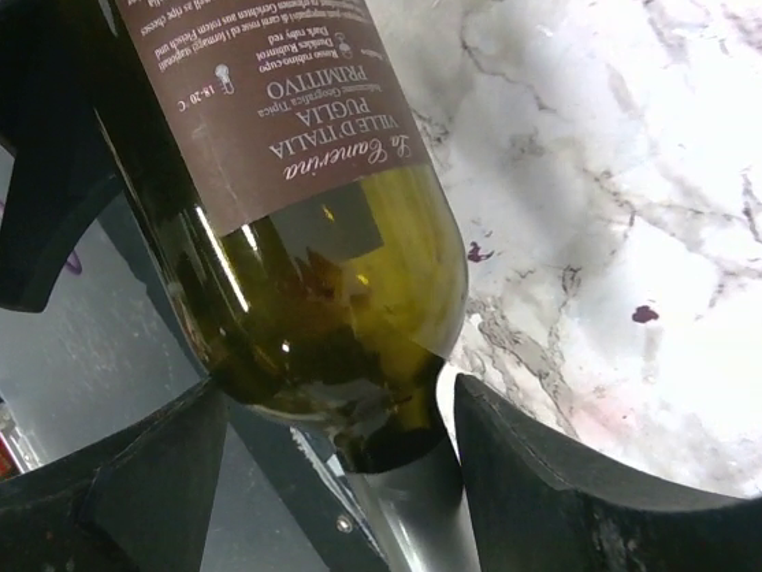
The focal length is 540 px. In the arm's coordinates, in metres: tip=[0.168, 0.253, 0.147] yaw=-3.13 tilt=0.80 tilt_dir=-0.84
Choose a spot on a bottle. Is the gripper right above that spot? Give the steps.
Bottle: at (293, 212)
Where the gripper would land: (508, 284)
Offset right in the image ≈ 0.014 m (measured parallel to the ground, though from here the point appears left of the landing spot)
Offset up in the image ≈ 0.052 m
Image right, in the arm's axes = (cos(yaw), sin(yaw)) = (cos(-3.13), sin(-3.13)) = (-1.000, -0.012)
Image up, in the arm's axes = (-sin(yaw), cos(yaw)) = (0.012, -1.000)
Move = offset right × image right + offset up × image up = 0.014 × (-1.000, -0.012) + 0.052 × (0.012, -1.000) = (-0.013, -0.052) m
Goal = tip + move = (0.168, 0.253) + (-0.013, -0.052) = (0.155, 0.201) m
Distance to move = √((-0.013)² + (-0.052)²) = 0.054 m
Lined up (within 0.02 m)? 0.054 ≥ 0.02, so no
